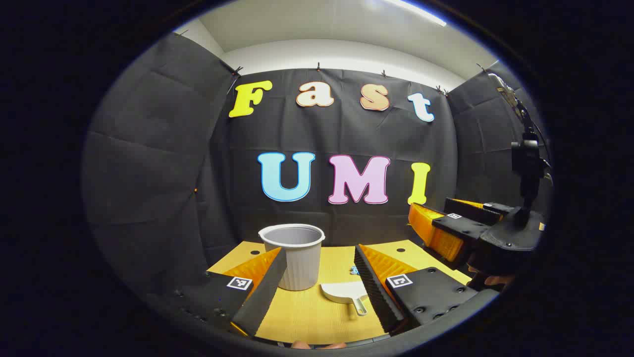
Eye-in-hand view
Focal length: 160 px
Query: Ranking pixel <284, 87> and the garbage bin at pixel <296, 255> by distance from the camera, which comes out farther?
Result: Pixel <284, 87>.
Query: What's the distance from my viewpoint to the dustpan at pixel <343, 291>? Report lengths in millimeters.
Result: Around 444 mm.
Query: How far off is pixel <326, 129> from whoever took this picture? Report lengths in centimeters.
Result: Around 90.9 cm.
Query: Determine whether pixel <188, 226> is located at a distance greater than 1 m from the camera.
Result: No.
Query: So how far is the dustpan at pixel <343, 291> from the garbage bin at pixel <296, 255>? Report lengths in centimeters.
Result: Around 25.2 cm.
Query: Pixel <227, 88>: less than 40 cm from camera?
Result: No.
